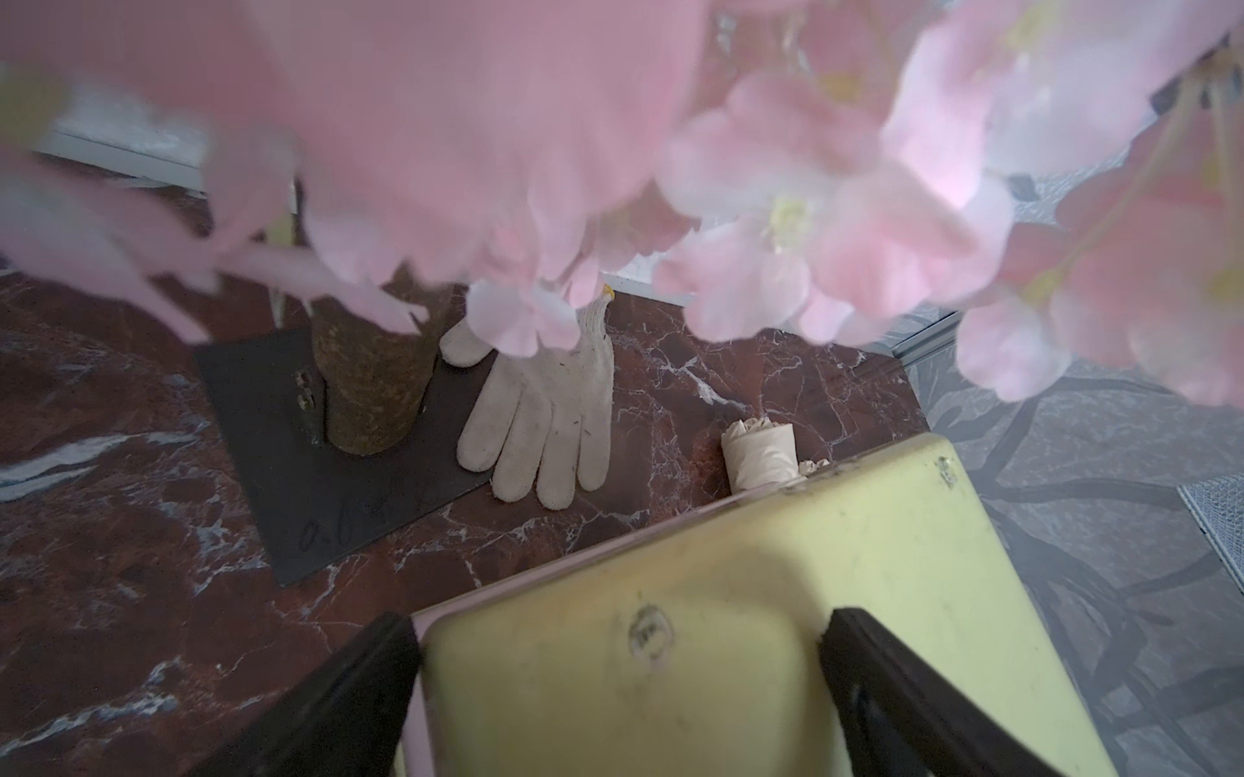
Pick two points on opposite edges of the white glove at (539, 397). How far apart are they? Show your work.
Actual size ~ 10.9 cm
Edge pixels: (480, 394), (611, 401)
Size in the image = sqrt((611 - 480)**2 + (401 - 394)**2) = 131 px
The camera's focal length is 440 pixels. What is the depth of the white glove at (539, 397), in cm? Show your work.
Depth = focal length * actual size / size in the image = 440 * 10.9 / 131 = 36.6 cm
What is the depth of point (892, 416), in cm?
62.7
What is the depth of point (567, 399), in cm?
36.2
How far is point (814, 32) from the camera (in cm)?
4.7
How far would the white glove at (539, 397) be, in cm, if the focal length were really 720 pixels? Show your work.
Depth = focal length * actual size / size in the image = 720 * 10.9 / 131 = 59.9 cm
